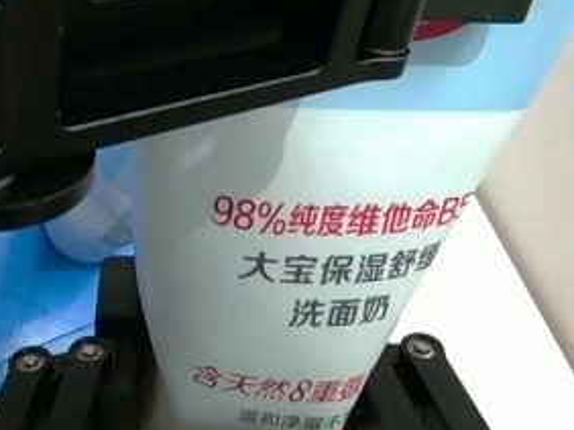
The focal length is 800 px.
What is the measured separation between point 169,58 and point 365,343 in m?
0.068

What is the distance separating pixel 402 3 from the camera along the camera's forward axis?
87 mm

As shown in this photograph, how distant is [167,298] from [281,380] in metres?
0.023

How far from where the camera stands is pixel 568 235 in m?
0.611

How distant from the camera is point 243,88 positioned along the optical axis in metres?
0.082

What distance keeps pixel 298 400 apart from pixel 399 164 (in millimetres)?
46

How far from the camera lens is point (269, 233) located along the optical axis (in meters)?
0.114

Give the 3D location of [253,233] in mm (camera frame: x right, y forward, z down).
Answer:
(-5, 114, 3)

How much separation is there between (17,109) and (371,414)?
106 millimetres

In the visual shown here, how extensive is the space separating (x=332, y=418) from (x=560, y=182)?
1.657 feet

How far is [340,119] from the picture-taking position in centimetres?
10.5

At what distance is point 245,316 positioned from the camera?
4.87 inches

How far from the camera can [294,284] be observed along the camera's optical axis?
0.392 feet

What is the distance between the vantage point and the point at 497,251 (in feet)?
1.924

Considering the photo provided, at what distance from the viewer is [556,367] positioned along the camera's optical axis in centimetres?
56.8

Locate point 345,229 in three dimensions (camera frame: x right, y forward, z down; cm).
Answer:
(0.8, 11.5, 0.2)

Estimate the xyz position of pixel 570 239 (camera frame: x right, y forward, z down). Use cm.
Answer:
(20.5, 61.1, 1.8)

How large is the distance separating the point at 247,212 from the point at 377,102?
2.3 centimetres
